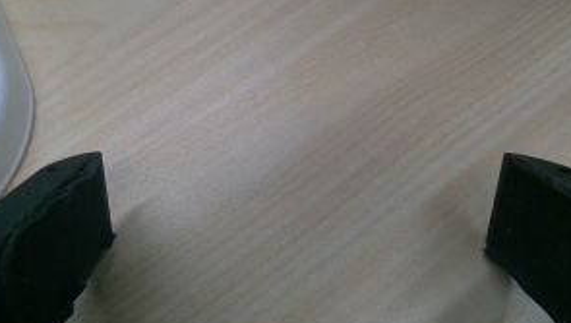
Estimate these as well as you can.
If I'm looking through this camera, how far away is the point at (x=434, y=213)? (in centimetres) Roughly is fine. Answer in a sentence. The estimated depth of the point at (x=434, y=213) from the camera is 11 centimetres.
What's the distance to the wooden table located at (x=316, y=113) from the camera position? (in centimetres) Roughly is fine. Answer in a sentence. Looking through the camera, the wooden table located at (x=316, y=113) is about 12 centimetres away.
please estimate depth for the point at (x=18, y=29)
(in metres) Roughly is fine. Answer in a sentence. The point at (x=18, y=29) lies at roughly 0.13 metres from the camera.
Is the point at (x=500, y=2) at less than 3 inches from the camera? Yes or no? No.
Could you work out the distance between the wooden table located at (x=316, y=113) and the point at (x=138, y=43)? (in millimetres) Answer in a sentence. The actual distance between the wooden table located at (x=316, y=113) and the point at (x=138, y=43) is close to 58 millimetres.
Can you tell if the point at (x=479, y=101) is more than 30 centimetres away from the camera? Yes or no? No.
